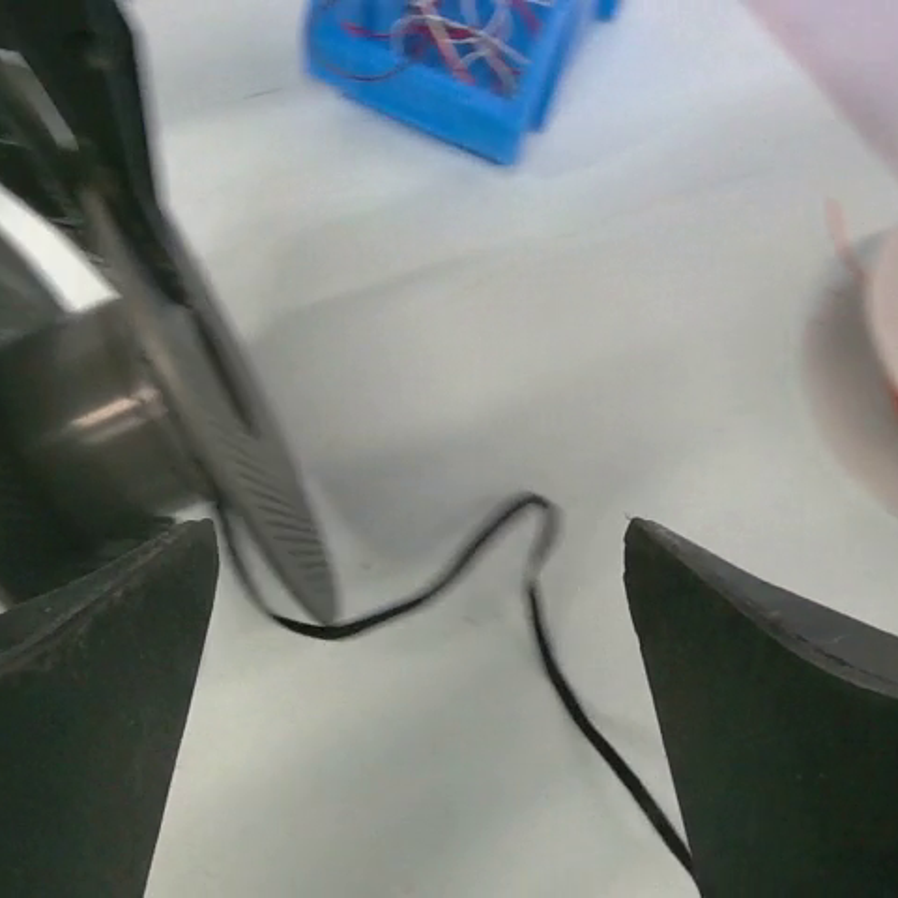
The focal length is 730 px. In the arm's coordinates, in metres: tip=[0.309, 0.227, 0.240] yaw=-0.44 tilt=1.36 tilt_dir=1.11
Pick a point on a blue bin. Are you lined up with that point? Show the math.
Blue bin: at (483, 116)
Spot straight below the gripper: (375, 698)
Gap right in the picture ≈ 0.055 m
Gap up in the picture ≈ 0.325 m
Picture right, in the arm's axes = (cos(yaw), sin(yaw)) = (cos(-0.44), sin(-0.44)) = (0.905, -0.426)
Picture up, in the arm's axes = (-sin(yaw), cos(yaw)) = (0.426, 0.905)
Move = gap right × picture right + gap up × picture up = 0.055 × (0.905, -0.426) + 0.325 × (0.426, 0.905) = (0.188, 0.271) m
New position = tip + move = (0.309, 0.227) + (0.188, 0.271) = (0.497, 0.498) m
Length of the move = √(0.188² + 0.271²) = 0.330 m
Lined up (within 0.02 m)? 0.330 ≥ 0.02, so no
